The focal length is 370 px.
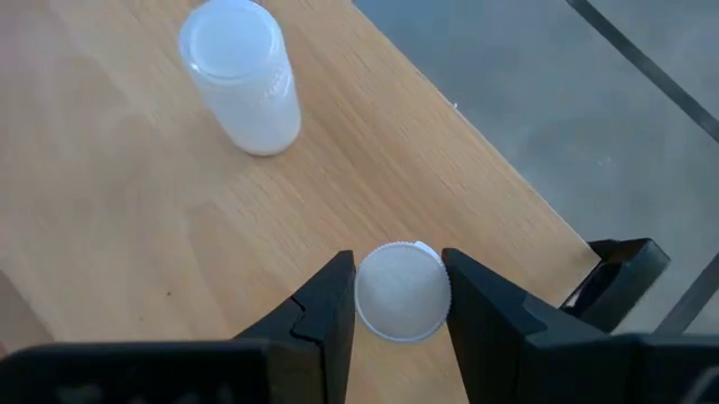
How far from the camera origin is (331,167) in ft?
0.55

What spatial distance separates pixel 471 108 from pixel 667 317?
3.174ft

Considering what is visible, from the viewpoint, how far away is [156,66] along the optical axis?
16.6 centimetres

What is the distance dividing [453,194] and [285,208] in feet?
0.25

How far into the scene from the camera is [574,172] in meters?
1.29

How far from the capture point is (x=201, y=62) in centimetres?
10.9

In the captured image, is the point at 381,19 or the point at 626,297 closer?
the point at 626,297

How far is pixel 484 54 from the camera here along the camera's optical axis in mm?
1331

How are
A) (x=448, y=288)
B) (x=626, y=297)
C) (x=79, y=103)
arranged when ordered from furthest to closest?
1. (x=79, y=103)
2. (x=626, y=297)
3. (x=448, y=288)

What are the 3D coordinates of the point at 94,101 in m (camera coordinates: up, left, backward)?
(0.045, 0.121, -0.160)

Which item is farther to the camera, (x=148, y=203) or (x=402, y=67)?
(x=402, y=67)

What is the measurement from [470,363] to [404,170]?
0.10m

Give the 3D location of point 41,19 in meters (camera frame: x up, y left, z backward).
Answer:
(0.083, 0.148, -0.164)

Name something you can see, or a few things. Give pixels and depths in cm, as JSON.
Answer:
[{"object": "white bottle", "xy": [242, 76], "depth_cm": 11.0}]

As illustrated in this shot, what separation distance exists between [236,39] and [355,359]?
0.421ft

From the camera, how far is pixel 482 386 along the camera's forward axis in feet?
0.25

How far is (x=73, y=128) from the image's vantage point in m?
0.16

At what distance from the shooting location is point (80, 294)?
0.15 m
